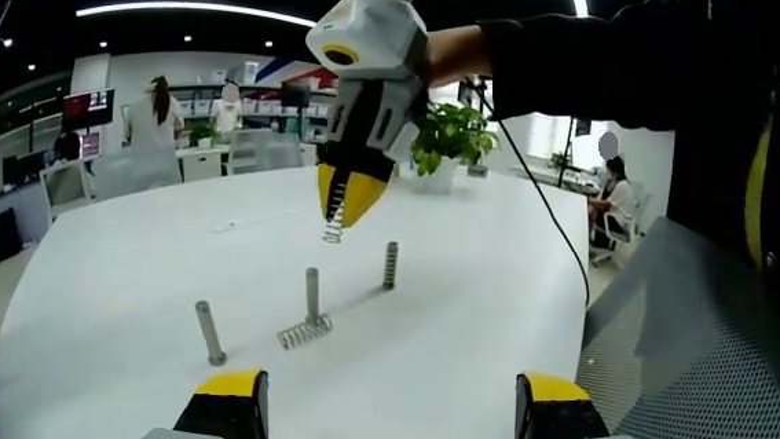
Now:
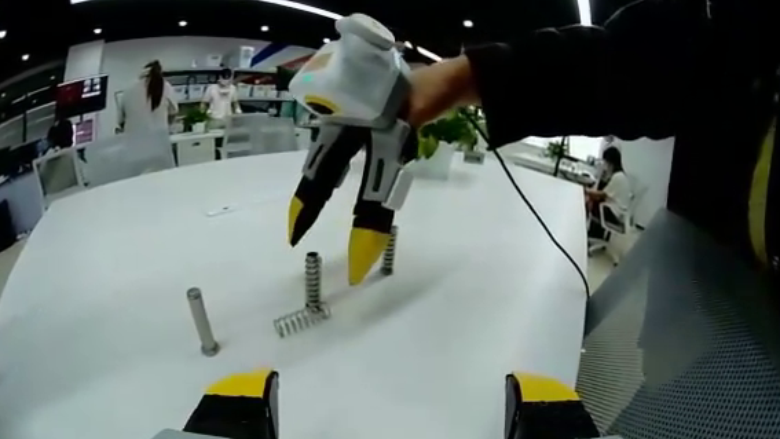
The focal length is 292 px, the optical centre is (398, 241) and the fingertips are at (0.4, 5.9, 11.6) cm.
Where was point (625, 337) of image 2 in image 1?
[623, 346]
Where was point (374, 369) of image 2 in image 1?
[375, 379]
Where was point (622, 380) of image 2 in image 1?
[620, 389]
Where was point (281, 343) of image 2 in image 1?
[285, 354]
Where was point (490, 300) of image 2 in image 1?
[495, 310]
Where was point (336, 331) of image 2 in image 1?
[339, 343]
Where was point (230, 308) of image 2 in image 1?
[237, 322]
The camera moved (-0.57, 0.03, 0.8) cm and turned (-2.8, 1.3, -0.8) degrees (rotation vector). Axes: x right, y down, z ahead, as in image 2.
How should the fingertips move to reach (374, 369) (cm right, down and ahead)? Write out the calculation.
Match in image 1: (375, 379)
Lens distortion: small
With the camera's turn undone = (375, 379) rotated by (2.8, -1.3, 0.8) degrees = (367, 362)
Disparity in x = 367 - 374 = -7 px, too small to triangulate
Estimated depth ≈ 21.0 cm
Right of the camera ≈ -1.8 cm
Down from the camera ≈ 9.9 cm
Offset = (right, down, depth) - fingertips = (-1.8, 9.9, 21.0) - (0.4, 5.9, 11.6) = (-2.2, 4.0, 9.4) cm
Would the fingertips close on that exact spot? no
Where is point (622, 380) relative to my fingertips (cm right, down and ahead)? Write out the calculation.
Match in image 1: (620, 389)
Lens distortion: too large to triangulate
Estimated depth ≈ 17.8 cm
Right of the camera ≈ 19.7 cm
Down from the camera ≈ 12.2 cm
Offset = (right, down, depth) - fingertips = (19.7, 12.2, 17.8) - (0.4, 5.9, 11.6) = (19.3, 6.3, 6.2) cm
Would the fingertips close on that exact spot? no
